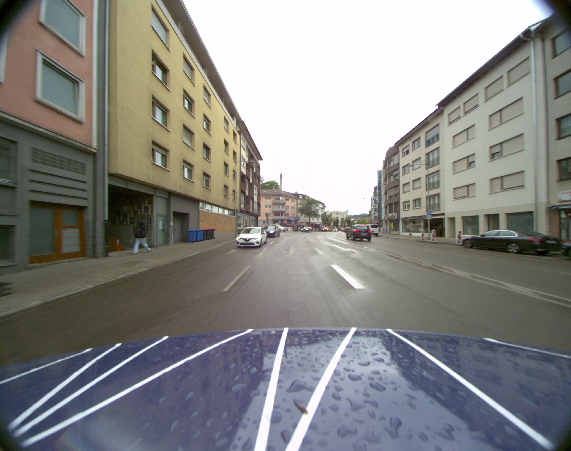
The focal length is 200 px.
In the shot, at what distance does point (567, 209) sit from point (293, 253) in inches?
722

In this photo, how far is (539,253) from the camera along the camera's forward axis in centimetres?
1090

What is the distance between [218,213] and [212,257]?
511 inches

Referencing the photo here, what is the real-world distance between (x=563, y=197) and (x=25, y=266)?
28.6 m

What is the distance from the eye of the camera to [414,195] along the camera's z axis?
3012cm

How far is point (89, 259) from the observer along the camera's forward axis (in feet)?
29.2

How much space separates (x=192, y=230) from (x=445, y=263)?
17.4 meters

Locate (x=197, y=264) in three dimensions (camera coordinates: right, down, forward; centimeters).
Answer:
(-396, 165, 891)

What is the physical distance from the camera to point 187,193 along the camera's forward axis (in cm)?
1583

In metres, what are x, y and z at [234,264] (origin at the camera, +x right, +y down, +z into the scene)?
(-2.26, 1.61, 8.77)

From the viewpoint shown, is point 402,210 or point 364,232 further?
point 402,210

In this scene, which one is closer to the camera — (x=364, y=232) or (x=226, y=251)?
(x=226, y=251)

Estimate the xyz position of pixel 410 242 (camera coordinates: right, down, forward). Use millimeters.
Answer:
(13158, 1580, 21257)

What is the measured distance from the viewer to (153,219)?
13111 millimetres

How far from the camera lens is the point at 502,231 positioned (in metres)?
17.5

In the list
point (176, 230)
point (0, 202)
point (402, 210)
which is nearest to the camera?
point (0, 202)

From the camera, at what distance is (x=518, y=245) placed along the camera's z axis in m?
11.6

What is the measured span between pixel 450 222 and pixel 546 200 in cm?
896

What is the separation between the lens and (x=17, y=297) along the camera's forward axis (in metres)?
4.85

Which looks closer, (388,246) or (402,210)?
(388,246)

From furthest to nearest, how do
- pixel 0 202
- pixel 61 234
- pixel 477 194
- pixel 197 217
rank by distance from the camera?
1. pixel 477 194
2. pixel 197 217
3. pixel 61 234
4. pixel 0 202

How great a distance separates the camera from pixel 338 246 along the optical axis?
606 inches

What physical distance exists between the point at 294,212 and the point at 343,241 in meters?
56.9
